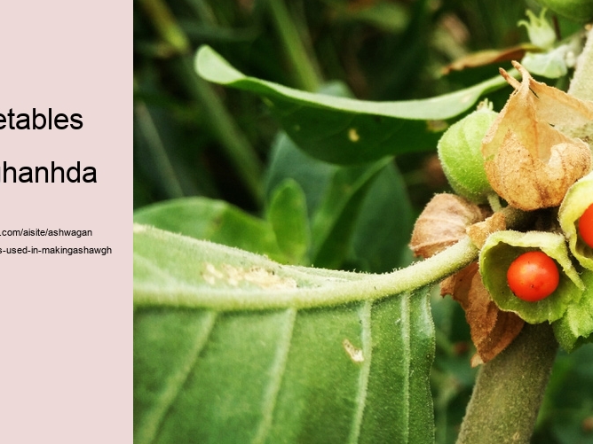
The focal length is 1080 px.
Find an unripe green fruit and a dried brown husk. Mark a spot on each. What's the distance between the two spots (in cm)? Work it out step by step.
Unripe green fruit: at (467, 155), depth ≈ 12.8 cm
Dried brown husk: at (536, 144), depth ≈ 12.3 cm
Difference in the image plane ≈ 0.8 cm
Depth difference = 12.8 - 12.3 = 0.5 cm
Straight-line distance = sqrt(difference in the image plane^2 + depth difference^2) = sqrt(0.8^2 + 0.5^2) = 0.9 cm
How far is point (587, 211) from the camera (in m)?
0.120
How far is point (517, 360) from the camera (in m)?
0.124
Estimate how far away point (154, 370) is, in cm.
11.5
